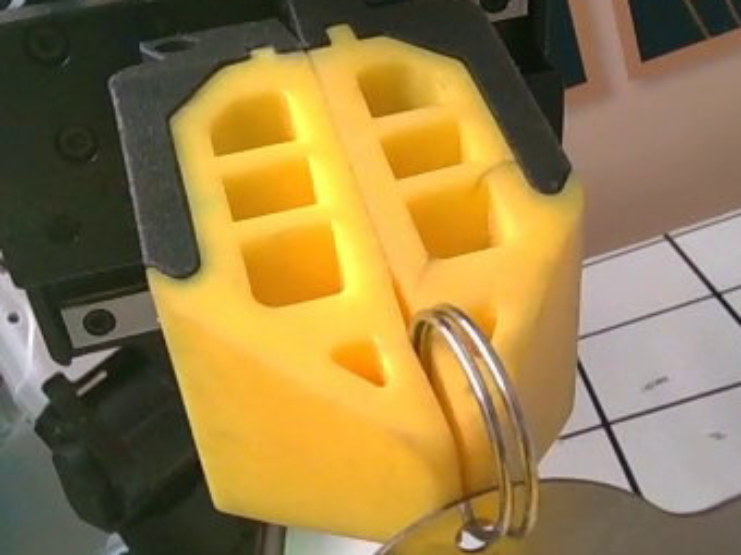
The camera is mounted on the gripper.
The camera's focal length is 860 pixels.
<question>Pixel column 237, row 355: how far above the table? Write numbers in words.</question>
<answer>twenty-seven centimetres</answer>
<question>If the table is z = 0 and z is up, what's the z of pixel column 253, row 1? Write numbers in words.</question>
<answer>thirty centimetres</answer>
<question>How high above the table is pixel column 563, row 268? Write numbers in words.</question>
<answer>twenty-seven centimetres</answer>
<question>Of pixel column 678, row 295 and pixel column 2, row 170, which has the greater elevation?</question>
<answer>pixel column 2, row 170</answer>
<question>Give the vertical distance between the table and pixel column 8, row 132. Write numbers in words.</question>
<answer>thirty centimetres</answer>
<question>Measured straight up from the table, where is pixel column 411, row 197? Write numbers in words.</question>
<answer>twenty-eight centimetres</answer>
